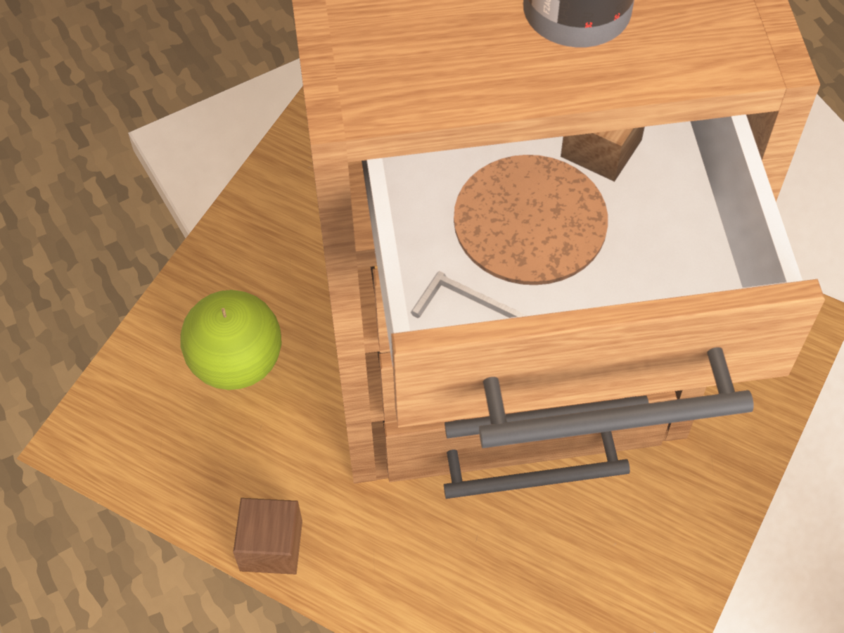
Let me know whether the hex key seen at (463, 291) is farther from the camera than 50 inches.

Nope

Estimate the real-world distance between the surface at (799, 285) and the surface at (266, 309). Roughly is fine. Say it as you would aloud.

Twenty inches

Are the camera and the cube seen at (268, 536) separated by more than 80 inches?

Nope

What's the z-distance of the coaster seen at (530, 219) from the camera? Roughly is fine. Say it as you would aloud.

Thirty inches

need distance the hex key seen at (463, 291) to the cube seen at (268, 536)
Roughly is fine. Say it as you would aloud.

Twelve inches

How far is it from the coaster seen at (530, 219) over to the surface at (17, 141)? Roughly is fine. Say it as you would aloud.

Fifty-nine inches

